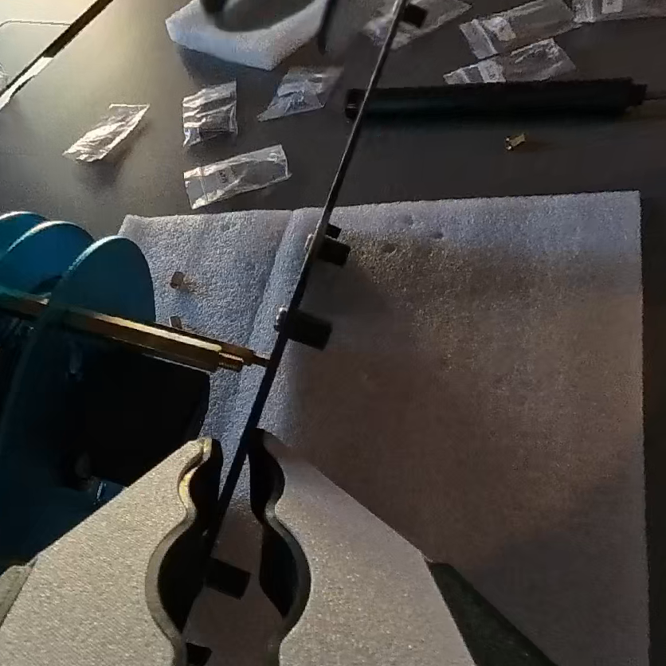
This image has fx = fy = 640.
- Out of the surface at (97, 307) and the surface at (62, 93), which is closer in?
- the surface at (97, 307)
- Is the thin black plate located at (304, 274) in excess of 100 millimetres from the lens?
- yes
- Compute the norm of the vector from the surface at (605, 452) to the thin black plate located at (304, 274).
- around 155 millimetres
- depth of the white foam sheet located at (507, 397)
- around 287 millimetres
